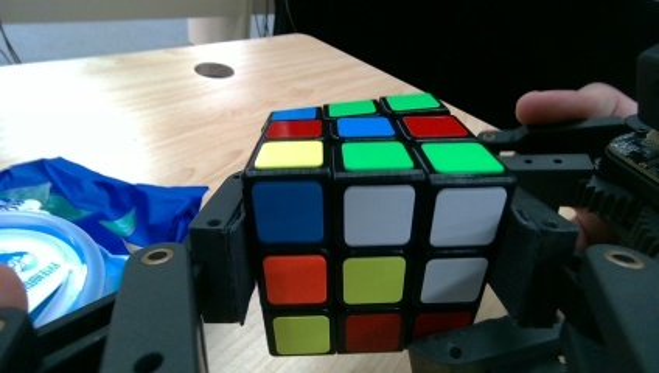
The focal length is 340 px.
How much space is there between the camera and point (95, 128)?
0.297 metres

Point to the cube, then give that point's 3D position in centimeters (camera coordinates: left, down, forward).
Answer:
(376, 233), at (-1.1, 1.1, 7.7)

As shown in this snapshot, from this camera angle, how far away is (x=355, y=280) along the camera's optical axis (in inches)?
3.27

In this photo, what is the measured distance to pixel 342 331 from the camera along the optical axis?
0.091 metres

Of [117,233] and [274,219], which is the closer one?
[274,219]

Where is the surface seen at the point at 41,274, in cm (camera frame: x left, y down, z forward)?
(12.2, 3.8, 14.2)

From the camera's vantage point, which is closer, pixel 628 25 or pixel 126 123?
pixel 126 123

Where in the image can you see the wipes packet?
(78,226)

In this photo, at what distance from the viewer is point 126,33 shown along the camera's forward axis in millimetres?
1687

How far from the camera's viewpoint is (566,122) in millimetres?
149

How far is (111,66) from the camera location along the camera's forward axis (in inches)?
15.41

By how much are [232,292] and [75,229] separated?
0.134 meters

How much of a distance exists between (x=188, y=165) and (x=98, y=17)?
1452 mm

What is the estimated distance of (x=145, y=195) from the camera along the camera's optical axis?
0.202m

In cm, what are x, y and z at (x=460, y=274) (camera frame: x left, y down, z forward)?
(-3.3, 2.2, 8.2)

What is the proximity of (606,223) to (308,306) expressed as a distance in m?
0.115

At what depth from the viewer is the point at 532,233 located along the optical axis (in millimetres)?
68

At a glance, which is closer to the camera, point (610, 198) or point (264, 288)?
point (264, 288)

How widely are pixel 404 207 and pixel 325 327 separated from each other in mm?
41
